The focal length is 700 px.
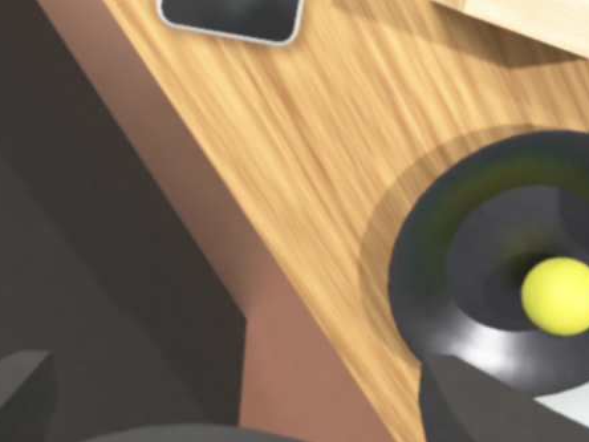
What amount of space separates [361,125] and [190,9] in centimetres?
10.7

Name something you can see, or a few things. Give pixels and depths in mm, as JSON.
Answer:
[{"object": "plate", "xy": [523, 227], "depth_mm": 402}, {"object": "ball", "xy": [563, 296], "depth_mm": 374}]

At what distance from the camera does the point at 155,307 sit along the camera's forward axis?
41.00 inches

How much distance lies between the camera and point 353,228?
0.404 metres

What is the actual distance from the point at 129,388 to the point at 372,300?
521 millimetres

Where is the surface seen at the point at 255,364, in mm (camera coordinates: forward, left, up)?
(1476, 82, -302)

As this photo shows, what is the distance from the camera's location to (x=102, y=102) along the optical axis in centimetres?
125.5

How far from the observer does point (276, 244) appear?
1.334ft

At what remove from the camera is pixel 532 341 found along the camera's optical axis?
0.427 metres

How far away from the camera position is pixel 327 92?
374 mm

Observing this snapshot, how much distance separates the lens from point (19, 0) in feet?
3.677

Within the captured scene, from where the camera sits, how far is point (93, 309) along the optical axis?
33.98 inches

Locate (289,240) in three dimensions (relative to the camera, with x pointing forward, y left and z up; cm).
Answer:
(40.6, 0.3, -1.2)
